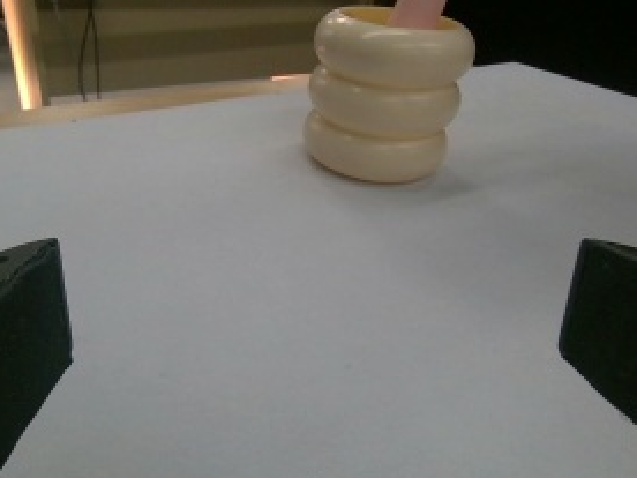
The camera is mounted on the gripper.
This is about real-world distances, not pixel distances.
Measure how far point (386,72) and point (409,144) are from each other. It's about 0.050 m.
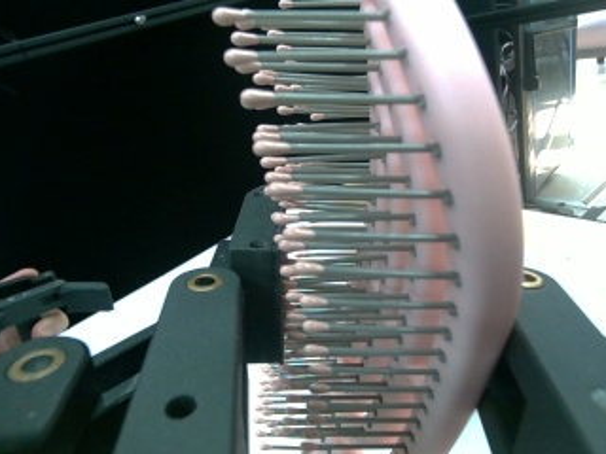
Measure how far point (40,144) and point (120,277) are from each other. It's about 0.400 m.
